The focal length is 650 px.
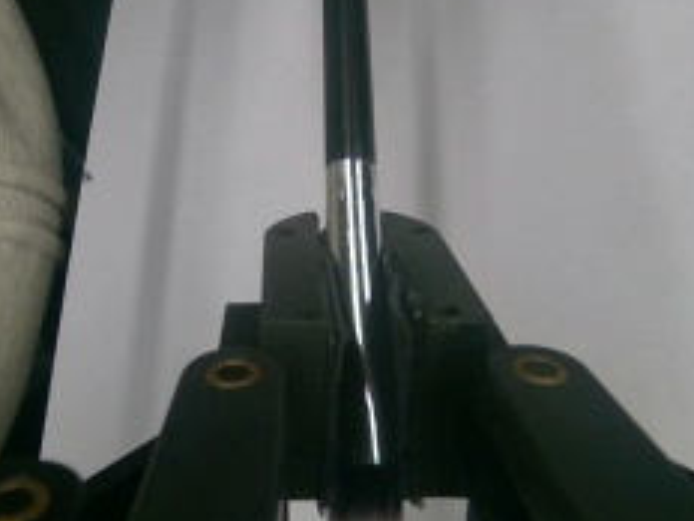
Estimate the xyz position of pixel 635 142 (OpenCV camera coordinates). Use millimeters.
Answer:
(90, -38, 211)

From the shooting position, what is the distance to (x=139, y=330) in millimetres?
186

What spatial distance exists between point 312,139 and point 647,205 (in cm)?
10.4

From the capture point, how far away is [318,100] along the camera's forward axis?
0.684 ft

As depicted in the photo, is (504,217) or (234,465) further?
(504,217)

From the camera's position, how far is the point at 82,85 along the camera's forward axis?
0.944 ft

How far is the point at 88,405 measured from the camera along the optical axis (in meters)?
0.18

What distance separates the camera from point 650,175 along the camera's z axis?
8.21 inches

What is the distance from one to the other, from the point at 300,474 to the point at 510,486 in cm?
2.4

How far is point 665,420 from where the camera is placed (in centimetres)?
19.0

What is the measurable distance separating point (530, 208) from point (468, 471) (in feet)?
0.44

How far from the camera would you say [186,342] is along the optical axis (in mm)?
186

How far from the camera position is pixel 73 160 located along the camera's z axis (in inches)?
10.85

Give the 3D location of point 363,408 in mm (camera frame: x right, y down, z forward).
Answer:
(2, 19, 84)

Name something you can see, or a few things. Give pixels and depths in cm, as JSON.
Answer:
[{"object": "silver ferrule", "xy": [354, 297], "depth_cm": 8.9}]

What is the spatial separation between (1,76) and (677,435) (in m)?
0.26

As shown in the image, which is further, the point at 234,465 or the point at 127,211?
the point at 127,211

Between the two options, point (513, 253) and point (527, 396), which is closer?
point (527, 396)
